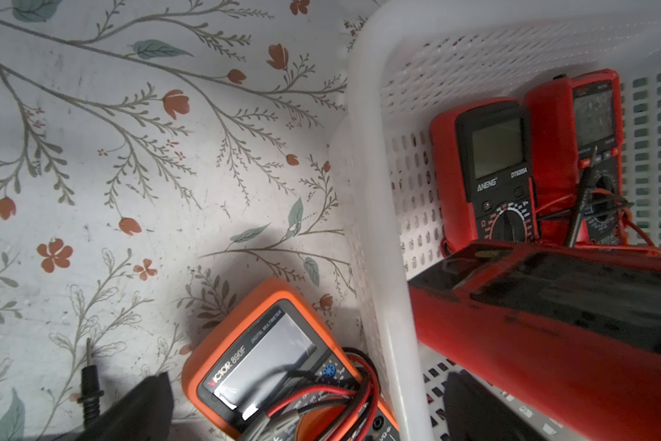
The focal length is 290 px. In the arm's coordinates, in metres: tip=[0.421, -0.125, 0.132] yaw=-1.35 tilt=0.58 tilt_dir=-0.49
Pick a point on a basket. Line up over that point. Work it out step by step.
Basket: at (448, 46)
Going straight down, the gripper lands at: (251, 314)
Gap right in the picture ≈ 0.084 m
Gap up in the picture ≈ 0.127 m
Picture right, in the arm's axes = (cos(yaw), sin(yaw)) = (cos(-1.35), sin(-1.35)) = (0.219, -0.976)
Picture up, in the arm's axes = (-sin(yaw), cos(yaw)) = (0.976, 0.219)
Move = gap right × picture right + gap up × picture up = 0.084 × (0.219, -0.976) + 0.127 × (0.976, 0.219) = (0.142, -0.054) m
Goal = tip + move = (0.421, -0.125) + (0.142, -0.054) = (0.563, -0.179) m
Length of the move = √(0.142² + (-0.054)²) = 0.152 m
Already lined up (within 0.02 m)? 0.152 ≥ 0.02, so no
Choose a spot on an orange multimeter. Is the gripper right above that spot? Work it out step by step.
Orange multimeter: at (271, 350)
Going straight down, the gripper lands at: (251, 314)
Gap right in the picture ≈ 0.011 m
Gap up in the picture ≈ -0.022 m
Picture right, in the arm's axes = (cos(yaw), sin(yaw)) = (cos(-1.35), sin(-1.35)) = (0.219, -0.976)
Picture up, in the arm's axes = (-sin(yaw), cos(yaw)) = (0.976, 0.219)
Move = gap right × picture right + gap up × picture up = 0.011 × (0.219, -0.976) + (-0.022) × (0.976, 0.219) = (-0.019, -0.016) m
Goal = tip + move = (0.421, -0.125) + (-0.019, -0.016) = (0.402, -0.141) m
Length of the move = √((-0.019)² + (-0.016)²) = 0.025 m
Lined up (within 0.02 m)? 0.025 ≥ 0.02, so no
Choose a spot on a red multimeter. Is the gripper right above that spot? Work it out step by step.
Red multimeter: at (480, 133)
Going straight down, the gripper lands at: (251, 314)
Gap right in the picture ≈ 0.176 m
Gap up in the picture ≈ 0.108 m
Picture right, in the arm's axes = (cos(yaw), sin(yaw)) = (cos(-1.35), sin(-1.35)) = (0.219, -0.976)
Picture up, in the arm's axes = (-sin(yaw), cos(yaw)) = (0.976, 0.219)
Move = gap right × picture right + gap up × picture up = 0.176 × (0.219, -0.976) + 0.108 × (0.976, 0.219) = (0.144, -0.148) m
Goal = tip + move = (0.421, -0.125) + (0.144, -0.148) = (0.565, -0.273) m
Length of the move = √(0.144² + (-0.148)²) = 0.206 m
Lined up (within 0.02 m)? 0.206 ≥ 0.02, so no
